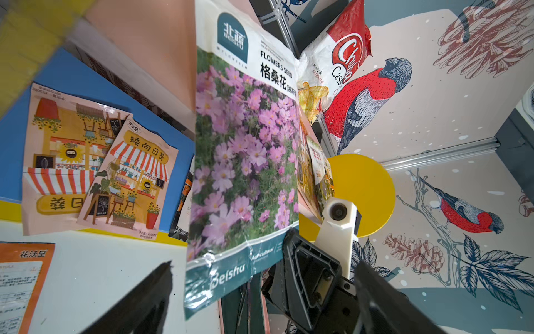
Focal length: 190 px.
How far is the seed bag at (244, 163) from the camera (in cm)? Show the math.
Physical span ≈ 16.5 cm
Edges: (240, 285), (250, 19)
Apparent span = √((250 - 240)² + (285 - 19)²) = 266 px
Distance = focal length · physical span / apparent span = 190 · 16.5 / 266 = 11.8 cm
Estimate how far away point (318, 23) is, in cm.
38.9
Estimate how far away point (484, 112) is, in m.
0.574
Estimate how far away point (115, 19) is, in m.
0.070
